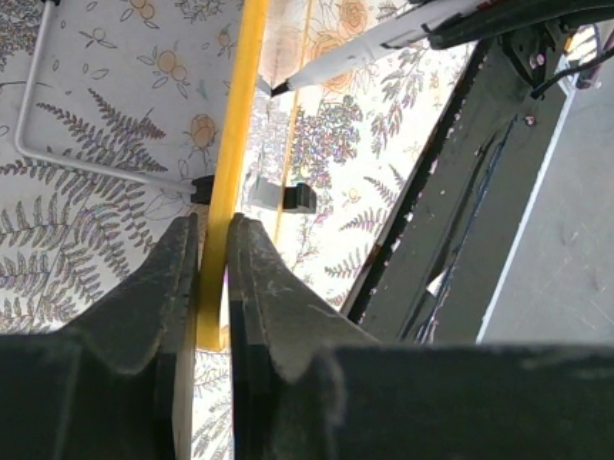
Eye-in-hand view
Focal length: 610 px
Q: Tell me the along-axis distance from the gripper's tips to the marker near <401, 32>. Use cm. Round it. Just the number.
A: 7
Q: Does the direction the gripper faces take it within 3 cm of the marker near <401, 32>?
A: No
